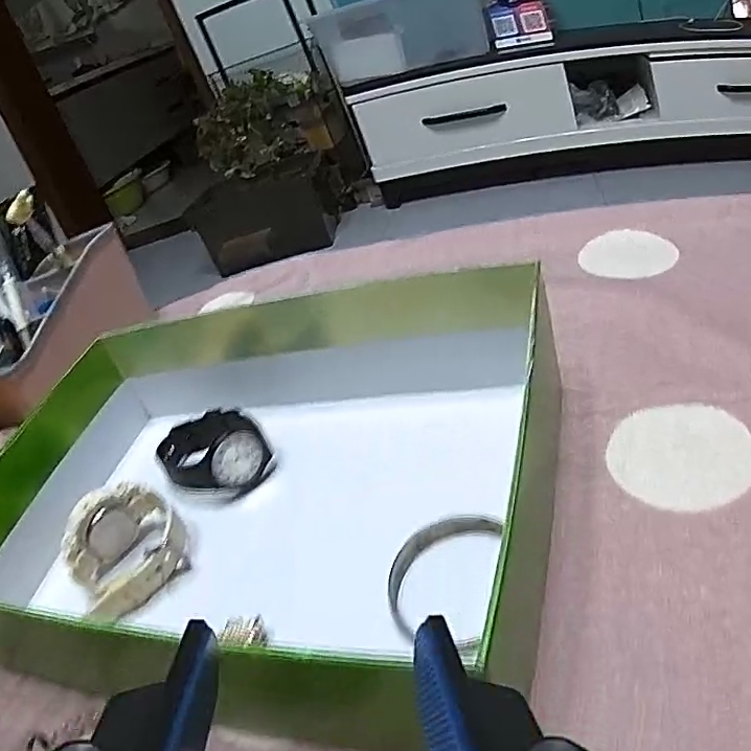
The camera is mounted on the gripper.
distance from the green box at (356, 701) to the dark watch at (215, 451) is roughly 18 cm
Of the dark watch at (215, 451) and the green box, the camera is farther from the dark watch.
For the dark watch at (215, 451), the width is 6 cm.
